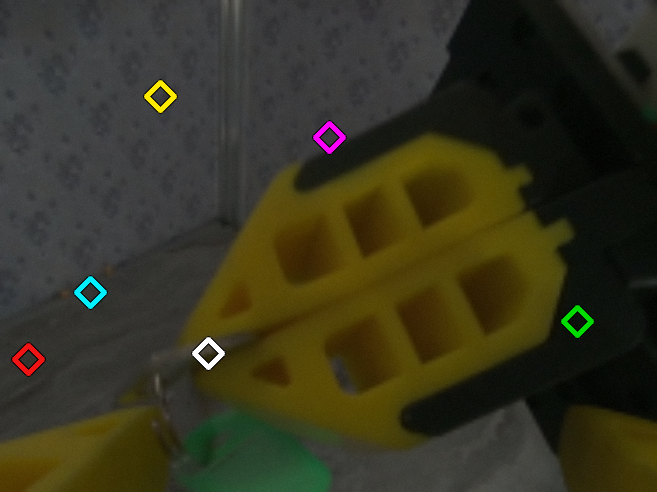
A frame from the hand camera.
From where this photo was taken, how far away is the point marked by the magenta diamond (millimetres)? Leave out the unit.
840
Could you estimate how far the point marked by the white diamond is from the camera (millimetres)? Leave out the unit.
75
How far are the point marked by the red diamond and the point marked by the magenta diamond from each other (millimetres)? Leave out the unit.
551
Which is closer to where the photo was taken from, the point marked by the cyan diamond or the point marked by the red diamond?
point marked by the red diamond
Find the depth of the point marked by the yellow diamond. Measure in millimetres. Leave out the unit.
774
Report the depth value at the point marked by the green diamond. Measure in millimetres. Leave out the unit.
70
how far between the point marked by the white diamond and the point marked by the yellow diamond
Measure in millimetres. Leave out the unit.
784
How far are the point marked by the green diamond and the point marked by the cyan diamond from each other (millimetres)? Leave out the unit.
755
